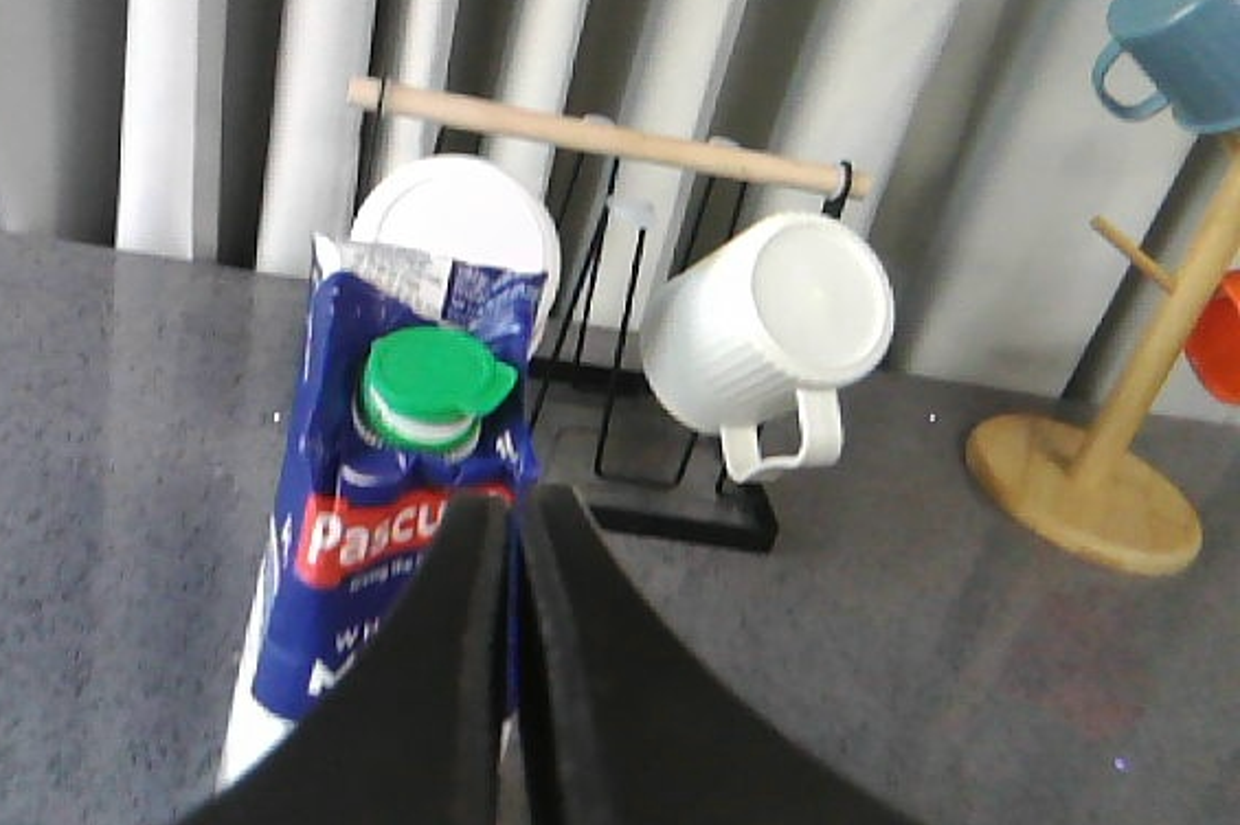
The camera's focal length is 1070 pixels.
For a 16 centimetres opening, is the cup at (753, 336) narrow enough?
Yes

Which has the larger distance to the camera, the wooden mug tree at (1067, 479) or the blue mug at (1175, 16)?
That would be the wooden mug tree.

